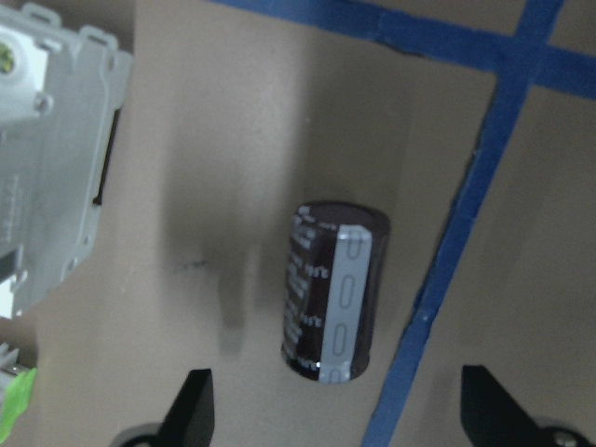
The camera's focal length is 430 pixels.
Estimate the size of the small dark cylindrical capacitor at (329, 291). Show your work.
Physical size ≈ 5.6 cm
Opposite edges: (316, 379), (344, 203)
Size in pixels = √((344 − 316)² + (379 − 203)²) = 178 px
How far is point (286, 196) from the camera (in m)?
0.146
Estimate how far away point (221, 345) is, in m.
0.169
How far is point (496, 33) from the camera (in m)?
0.123
